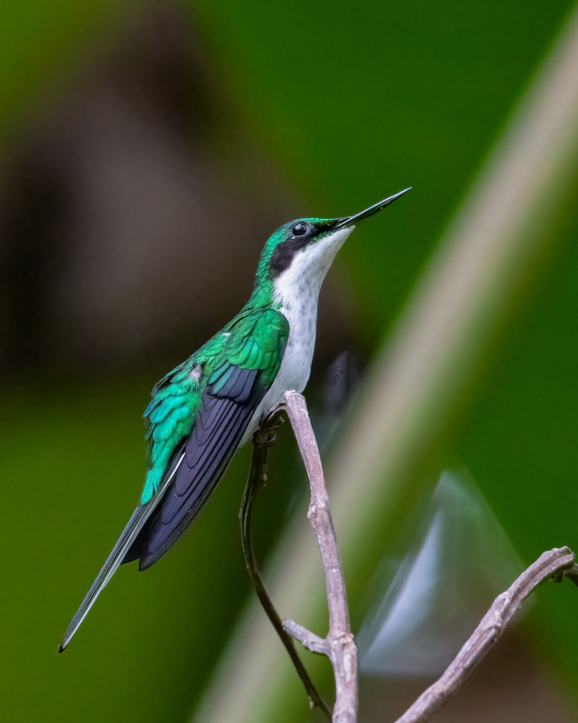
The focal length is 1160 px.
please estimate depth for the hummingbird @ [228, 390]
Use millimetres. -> I'd estimate 223 mm.
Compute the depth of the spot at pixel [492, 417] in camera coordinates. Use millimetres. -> I'd say 246 mm.
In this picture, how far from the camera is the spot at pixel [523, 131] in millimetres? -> About 252 mm from the camera.
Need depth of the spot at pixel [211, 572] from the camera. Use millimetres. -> Somewhere near 254 mm.
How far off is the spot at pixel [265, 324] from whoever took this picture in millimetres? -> Somewhere near 236 mm.
